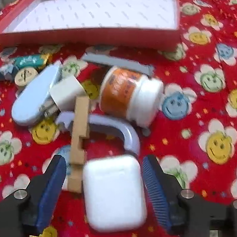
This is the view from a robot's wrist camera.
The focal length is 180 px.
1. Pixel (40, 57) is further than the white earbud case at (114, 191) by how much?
8.9 centimeters
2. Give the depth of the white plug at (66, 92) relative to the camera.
15.5 centimeters
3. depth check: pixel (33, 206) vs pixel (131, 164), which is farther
pixel (131, 164)
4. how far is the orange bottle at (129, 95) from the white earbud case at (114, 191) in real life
6.8 centimeters
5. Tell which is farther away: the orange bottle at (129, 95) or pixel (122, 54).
pixel (122, 54)
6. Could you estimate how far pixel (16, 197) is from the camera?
6.8 centimeters
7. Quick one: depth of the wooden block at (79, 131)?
14.0 centimeters
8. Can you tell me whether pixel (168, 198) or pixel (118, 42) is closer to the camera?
pixel (168, 198)
